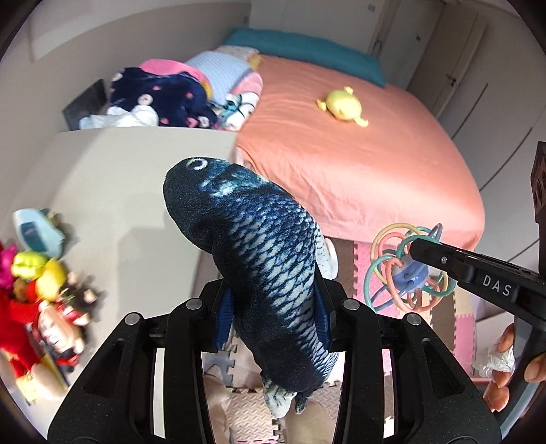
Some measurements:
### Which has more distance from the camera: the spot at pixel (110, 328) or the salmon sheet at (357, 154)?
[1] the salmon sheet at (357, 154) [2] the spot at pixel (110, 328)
[1] the salmon sheet at (357, 154)

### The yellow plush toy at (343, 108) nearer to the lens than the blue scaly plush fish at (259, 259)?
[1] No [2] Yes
[1] No

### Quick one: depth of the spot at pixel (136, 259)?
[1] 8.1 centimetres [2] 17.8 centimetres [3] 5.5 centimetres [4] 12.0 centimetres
[2] 17.8 centimetres

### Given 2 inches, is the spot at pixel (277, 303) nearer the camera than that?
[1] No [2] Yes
[1] No

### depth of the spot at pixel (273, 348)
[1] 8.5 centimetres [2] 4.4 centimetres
[1] 8.5 centimetres

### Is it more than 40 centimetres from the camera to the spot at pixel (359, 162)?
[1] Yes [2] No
[1] Yes

